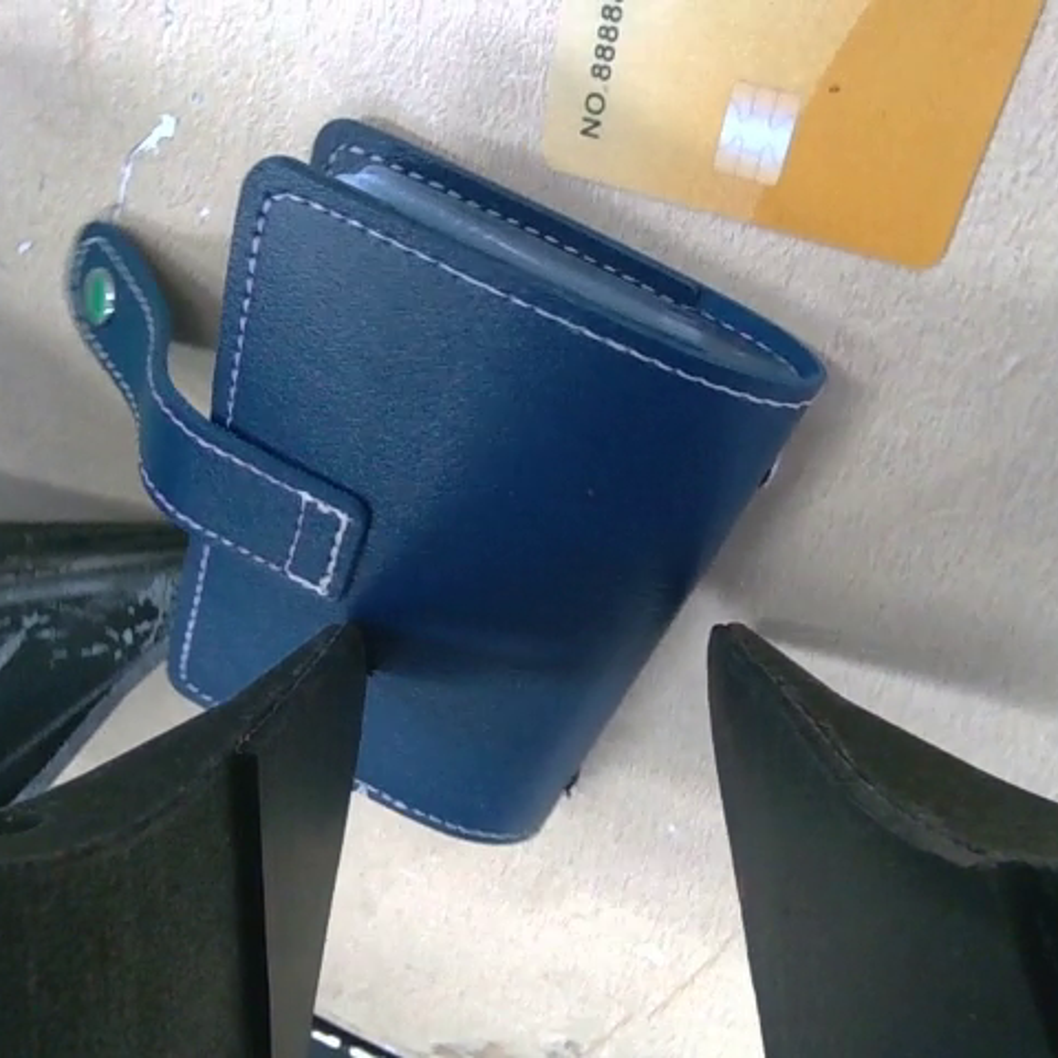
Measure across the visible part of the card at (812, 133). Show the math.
True size ≈ 5.5 cm
Opposite edges: (543, 133), (990, 133)
Size in the image = 990 - 543 = 447 px
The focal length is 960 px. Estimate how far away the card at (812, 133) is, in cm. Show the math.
Distance from the camera = focal length * true size / size in the image = 960 * 5.5 / 447 = 11.8 cm
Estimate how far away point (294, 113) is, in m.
0.14
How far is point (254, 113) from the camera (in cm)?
14.2
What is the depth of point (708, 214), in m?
0.13
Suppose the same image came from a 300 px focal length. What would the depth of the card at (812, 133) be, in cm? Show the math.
Distance from the camera = focal length * true size / size in the image = 300 * 5.5 / 447 = 3.7 cm
